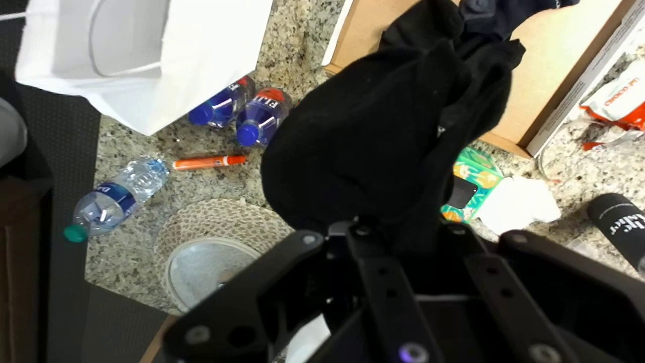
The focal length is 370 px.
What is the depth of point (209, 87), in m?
0.497
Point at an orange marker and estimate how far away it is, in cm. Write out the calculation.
Position in the image: (207, 162)
Opposite edges: (172, 165), (246, 159)
Span in pixels = √((246 − 172)² + (165 − 159)²) = 74 px
Real span ≈ 13.0 cm
Depth = focal length × real span / span in pixels = 370 × 13.0 / 74 = 65.0 cm
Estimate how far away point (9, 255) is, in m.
1.747
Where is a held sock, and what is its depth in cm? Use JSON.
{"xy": [363, 140], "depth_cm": 14.3}
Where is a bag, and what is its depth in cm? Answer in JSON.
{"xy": [216, 45], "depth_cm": 46.3}
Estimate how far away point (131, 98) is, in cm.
37.8
